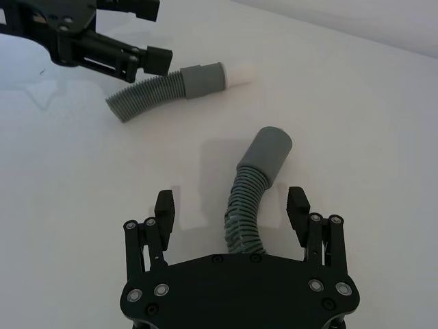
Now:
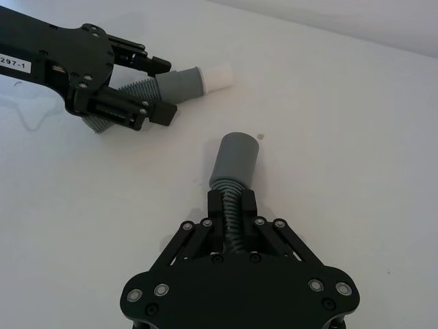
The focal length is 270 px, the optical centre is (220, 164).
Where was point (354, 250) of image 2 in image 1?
[370, 240]
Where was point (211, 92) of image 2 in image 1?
[232, 86]
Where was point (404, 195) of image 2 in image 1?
[418, 191]
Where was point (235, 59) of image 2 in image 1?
[254, 56]
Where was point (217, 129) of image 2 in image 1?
[238, 122]
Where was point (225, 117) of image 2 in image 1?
[246, 111]
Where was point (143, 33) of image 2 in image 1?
[164, 27]
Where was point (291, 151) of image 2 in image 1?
[310, 145]
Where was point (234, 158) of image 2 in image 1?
[259, 149]
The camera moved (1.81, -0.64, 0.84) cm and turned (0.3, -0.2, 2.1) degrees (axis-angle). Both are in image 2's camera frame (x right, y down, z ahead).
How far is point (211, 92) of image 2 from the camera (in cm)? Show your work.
Same point in image 1: (232, 86)
Lens distortion: small
Without the rotation = (232, 86) rotated by (-0.3, 0.2, -2.1) degrees = (230, 87)
Disparity in x = 230 - 211 = 19 px
Pixels from centre = 230 - 220 = 10 px
Depth = (focal length * move right - pixels from centre * move ahead) / disparity = (270 * 1.81 - 10 * 0.84) / 19 = (488.7 - 8.4) / 19 = 480.3 / 19 = 25.3 cm
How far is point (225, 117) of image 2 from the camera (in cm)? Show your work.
Same point in image 1: (246, 111)
Lens distortion: small
Without the rotation = (246, 111) rotated by (-0.3, 0.2, -2.1) degrees = (245, 112)
Disparity in x = 245 - 225 = 20 px
Pixels from centre = 245 - 220 = 25 px
Depth = (focal length * move right - pixels from centre * move ahead) / disparity = (270 * 1.81 - 25 * 0.84) / 20 = (488.7 - 21) / 20 = 467.7 / 20 = 23.4 cm
